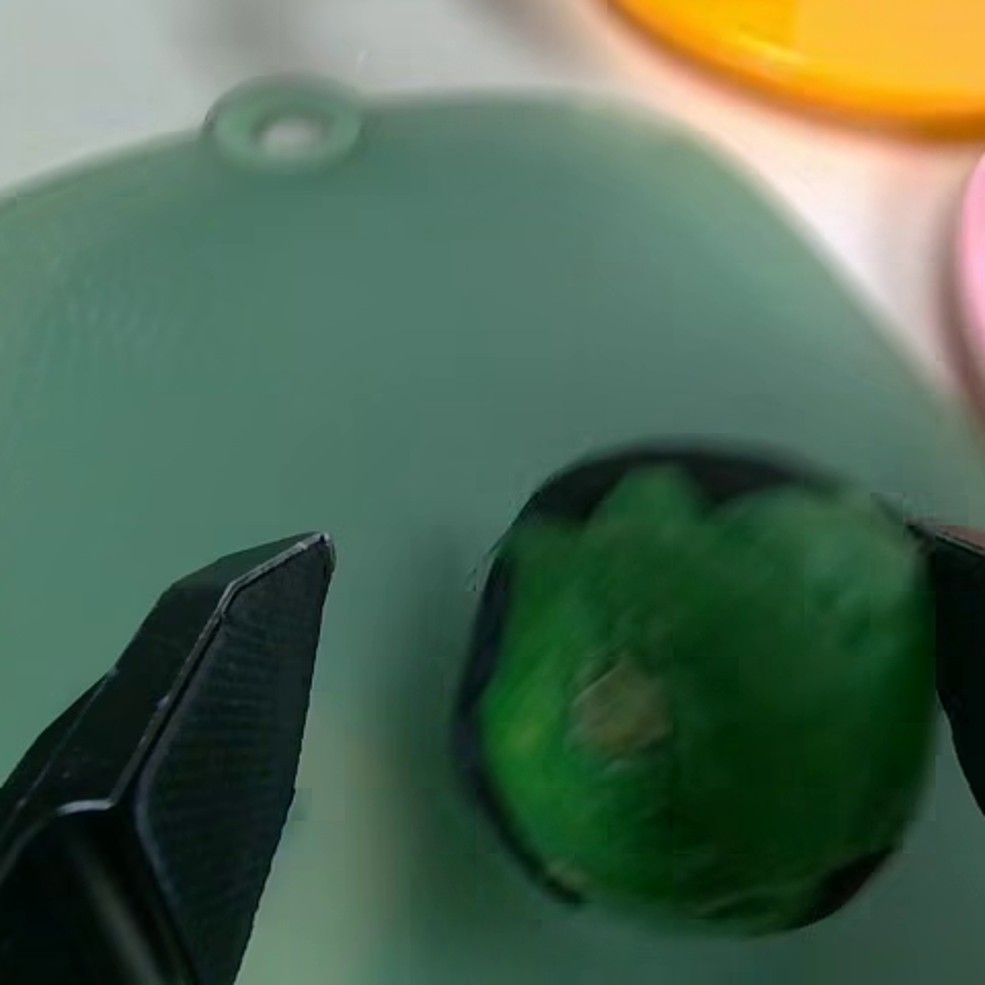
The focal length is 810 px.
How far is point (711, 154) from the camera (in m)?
0.21
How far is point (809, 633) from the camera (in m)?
0.09
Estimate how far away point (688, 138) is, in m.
0.22
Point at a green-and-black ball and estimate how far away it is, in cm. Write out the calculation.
Pixel: (694, 688)
Endpoints: (488, 668), (935, 733)
Size in the image = sqrt((935 - 488)^2 + (733 - 668)^2) = 452 px
Actual size ≈ 5.0 cm
Distance from the camera = focal length * actual size / size in the image = 810 * 5.0 / 452 = 9.0 cm
